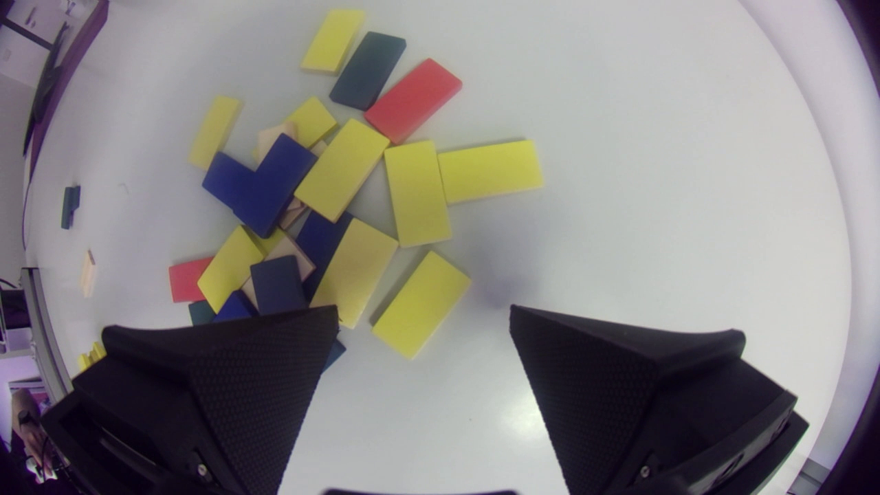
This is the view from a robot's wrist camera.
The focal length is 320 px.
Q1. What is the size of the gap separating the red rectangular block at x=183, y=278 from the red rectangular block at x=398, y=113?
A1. 0.104 m

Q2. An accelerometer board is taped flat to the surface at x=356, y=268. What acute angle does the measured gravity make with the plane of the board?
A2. 80°

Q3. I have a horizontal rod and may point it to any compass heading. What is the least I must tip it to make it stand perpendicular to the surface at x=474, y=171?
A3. 89°

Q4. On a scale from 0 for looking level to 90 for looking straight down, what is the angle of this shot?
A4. 89°

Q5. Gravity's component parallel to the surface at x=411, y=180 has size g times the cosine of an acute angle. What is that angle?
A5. 90°

